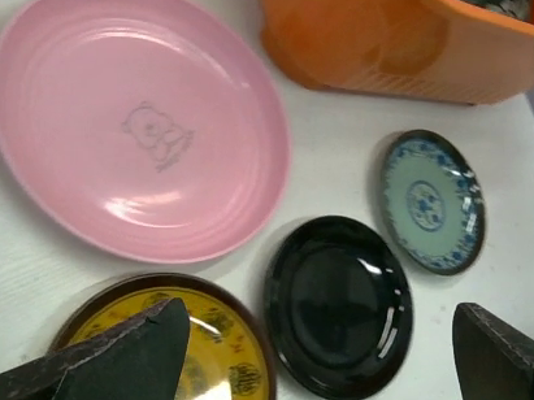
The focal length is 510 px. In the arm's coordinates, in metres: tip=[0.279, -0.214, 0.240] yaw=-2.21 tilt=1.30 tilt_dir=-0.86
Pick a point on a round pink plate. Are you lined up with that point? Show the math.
Round pink plate: at (135, 114)
Where the gripper would land if lowered straight down: (110, 373)
Offset right in the image ≈ -0.013 m, ignoring height (the point only appears right of the landing spot because of the viewpoint)
Offset up in the image ≈ 0.173 m
Image right, in the arm's axes = (cos(yaw), sin(yaw)) = (cos(-2.21), sin(-2.21)) = (-0.597, -0.803)
Image up, in the arm's axes = (-sin(yaw), cos(yaw)) = (0.803, -0.597)
Move = offset right · image right + offset up · image up = -0.013 · (-0.597, -0.803) + 0.173 · (0.803, -0.597) = (0.147, -0.093) m
Goal = tip + move = (0.279, -0.214) + (0.147, -0.093) = (0.426, -0.307) m
Distance to move = √(0.147² + (-0.093)²) = 0.174 m
Lined up (within 0.02 m)? 0.174 ≥ 0.02, so no
